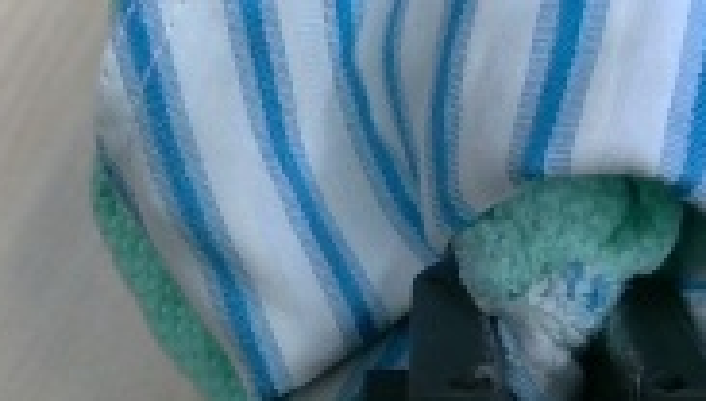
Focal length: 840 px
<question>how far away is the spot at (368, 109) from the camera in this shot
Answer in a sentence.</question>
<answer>In camera coordinates, the spot at (368, 109) has a depth of 92 millimeters.</answer>
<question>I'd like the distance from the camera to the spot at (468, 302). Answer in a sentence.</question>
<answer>The distance from the camera to the spot at (468, 302) is 90 millimeters.</answer>
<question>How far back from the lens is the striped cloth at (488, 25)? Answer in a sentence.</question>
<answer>The z-distance from the camera to the striped cloth at (488, 25) is 78 millimeters.</answer>
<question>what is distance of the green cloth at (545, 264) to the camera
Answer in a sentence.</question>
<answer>The range from the camera to the green cloth at (545, 264) is 85 millimeters.</answer>
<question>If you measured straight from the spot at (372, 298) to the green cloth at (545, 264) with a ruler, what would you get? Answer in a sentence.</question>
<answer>The vector from the spot at (372, 298) to the green cloth at (545, 264) has a length of 22 millimeters.</answer>
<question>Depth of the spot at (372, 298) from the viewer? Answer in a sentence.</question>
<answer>By my estimate, the spot at (372, 298) is 97 millimeters from the camera.</answer>
